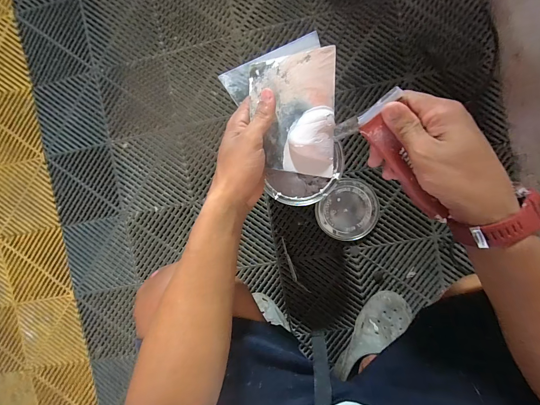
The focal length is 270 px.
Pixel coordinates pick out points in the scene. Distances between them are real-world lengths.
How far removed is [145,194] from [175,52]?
38.4 cm

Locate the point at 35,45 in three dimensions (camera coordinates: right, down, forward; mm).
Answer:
(-650, -434, 754)

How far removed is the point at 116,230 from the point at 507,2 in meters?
1.07

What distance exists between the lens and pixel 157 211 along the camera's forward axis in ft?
2.44

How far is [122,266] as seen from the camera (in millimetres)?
753

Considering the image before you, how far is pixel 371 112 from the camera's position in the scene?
285mm

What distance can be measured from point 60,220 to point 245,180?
0.73 metres

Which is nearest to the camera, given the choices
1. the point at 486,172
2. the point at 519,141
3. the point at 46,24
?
the point at 486,172

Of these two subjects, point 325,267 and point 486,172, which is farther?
point 325,267

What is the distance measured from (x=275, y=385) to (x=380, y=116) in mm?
373

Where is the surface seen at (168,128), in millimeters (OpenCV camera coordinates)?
(-272, -197, 730)

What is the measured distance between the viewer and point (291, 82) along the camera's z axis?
0.32 m

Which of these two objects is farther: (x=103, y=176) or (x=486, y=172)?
(x=103, y=176)

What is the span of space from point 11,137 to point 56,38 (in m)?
0.30

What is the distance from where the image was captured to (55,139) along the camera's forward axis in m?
0.75

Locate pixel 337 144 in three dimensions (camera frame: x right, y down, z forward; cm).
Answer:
(12.0, -10.5, 49.9)

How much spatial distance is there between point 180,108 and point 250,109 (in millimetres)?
482

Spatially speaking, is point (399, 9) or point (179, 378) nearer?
point (179, 378)

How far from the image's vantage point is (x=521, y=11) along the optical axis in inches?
22.83

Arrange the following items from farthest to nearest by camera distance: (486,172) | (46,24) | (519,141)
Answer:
(46,24)
(519,141)
(486,172)

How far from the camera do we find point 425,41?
673 millimetres

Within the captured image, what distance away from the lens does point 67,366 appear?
0.78 m

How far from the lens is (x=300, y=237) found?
720 mm
